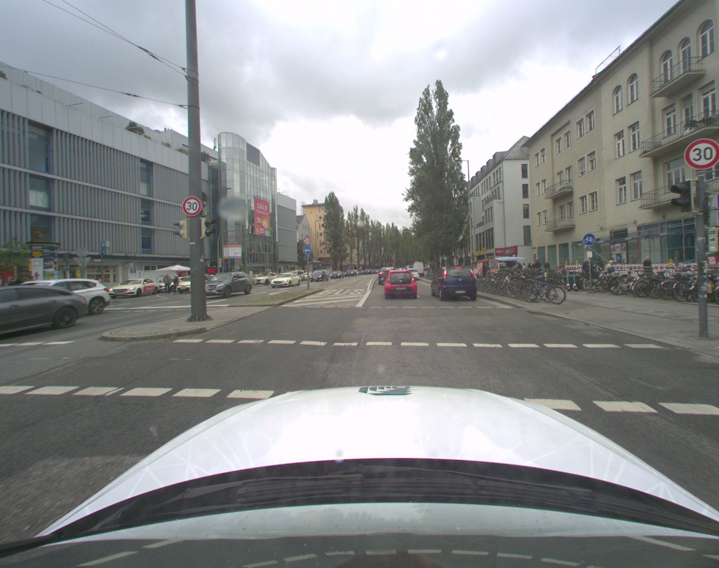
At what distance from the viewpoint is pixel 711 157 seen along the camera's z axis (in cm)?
560

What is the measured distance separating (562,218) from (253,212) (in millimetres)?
49281

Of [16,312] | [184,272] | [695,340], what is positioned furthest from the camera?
[184,272]

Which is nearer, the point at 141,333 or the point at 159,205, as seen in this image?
the point at 141,333

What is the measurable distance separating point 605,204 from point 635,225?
412cm

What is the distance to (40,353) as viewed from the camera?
7279mm

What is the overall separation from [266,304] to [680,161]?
13616mm

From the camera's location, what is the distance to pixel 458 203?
47.0 m

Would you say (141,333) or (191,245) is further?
(191,245)

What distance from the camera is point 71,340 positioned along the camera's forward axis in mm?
8518

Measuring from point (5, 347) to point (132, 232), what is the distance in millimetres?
41829

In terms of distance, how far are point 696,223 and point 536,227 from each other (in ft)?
73.4

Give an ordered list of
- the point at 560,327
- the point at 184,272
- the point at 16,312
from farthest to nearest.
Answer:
the point at 184,272, the point at 16,312, the point at 560,327

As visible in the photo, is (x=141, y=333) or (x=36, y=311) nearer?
(x=141, y=333)

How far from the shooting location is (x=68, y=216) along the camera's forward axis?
3682 cm

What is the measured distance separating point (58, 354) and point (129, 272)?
150 feet

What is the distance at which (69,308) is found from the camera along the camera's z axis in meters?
10.8

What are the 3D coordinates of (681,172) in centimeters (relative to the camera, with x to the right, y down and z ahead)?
(2258, -770, 2018)

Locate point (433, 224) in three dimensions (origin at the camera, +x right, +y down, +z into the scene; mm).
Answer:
(13285, -10492, 54948)

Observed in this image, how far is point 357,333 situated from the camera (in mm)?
7568

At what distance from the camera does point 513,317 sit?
9.30 metres

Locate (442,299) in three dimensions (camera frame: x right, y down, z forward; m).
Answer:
(3.83, 0.68, 14.16)

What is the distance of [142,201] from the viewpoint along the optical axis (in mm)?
45566
